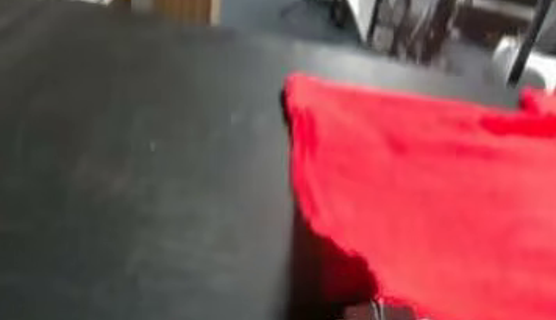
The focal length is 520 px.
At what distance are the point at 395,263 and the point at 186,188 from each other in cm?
15.5

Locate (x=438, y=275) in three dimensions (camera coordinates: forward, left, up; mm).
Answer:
(330, -108, -78)

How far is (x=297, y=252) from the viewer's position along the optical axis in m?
0.336

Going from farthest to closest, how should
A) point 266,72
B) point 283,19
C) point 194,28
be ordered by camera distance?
point 283,19 > point 194,28 > point 266,72

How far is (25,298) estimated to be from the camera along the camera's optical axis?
0.904ft

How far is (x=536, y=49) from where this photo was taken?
2.930 metres

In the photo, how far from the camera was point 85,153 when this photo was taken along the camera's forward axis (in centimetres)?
39.1

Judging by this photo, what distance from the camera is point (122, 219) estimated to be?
0.337m

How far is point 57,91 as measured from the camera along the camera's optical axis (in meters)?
0.462

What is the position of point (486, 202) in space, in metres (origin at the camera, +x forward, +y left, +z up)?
(0.420, -0.179, -0.036)

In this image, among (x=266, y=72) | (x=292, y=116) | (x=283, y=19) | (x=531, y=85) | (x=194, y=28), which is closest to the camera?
(x=292, y=116)

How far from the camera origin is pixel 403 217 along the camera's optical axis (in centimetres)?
38.3

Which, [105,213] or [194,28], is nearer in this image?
[105,213]

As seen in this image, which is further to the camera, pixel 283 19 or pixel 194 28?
pixel 283 19

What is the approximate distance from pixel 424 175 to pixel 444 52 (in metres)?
3.212

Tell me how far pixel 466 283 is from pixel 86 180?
263 mm

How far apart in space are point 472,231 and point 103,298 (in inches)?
10.32

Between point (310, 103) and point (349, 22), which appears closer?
point (310, 103)

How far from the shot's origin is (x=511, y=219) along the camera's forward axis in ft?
1.322

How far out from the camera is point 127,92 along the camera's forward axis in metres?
0.481

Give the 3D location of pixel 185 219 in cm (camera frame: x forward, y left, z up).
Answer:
(34.6, 5.9, -3.9)

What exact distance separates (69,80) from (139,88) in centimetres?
5.7

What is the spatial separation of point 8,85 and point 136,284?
250 millimetres
